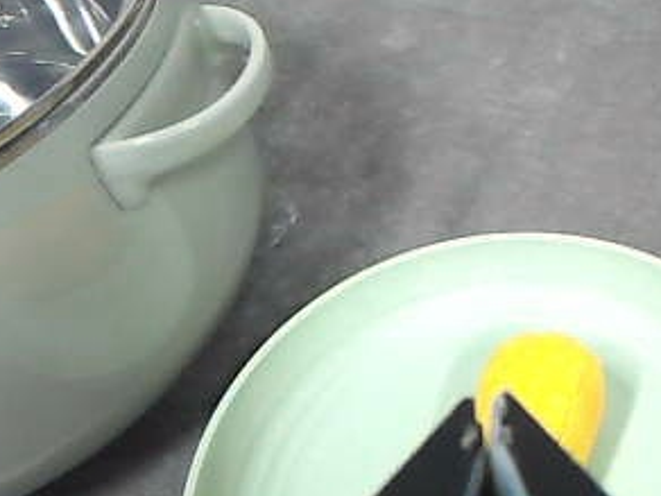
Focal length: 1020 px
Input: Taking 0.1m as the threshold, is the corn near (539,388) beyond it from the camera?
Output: Yes
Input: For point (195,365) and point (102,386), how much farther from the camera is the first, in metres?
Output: 0.062m
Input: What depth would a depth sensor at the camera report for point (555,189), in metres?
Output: 0.421m
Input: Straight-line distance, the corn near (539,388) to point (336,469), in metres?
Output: 0.080m
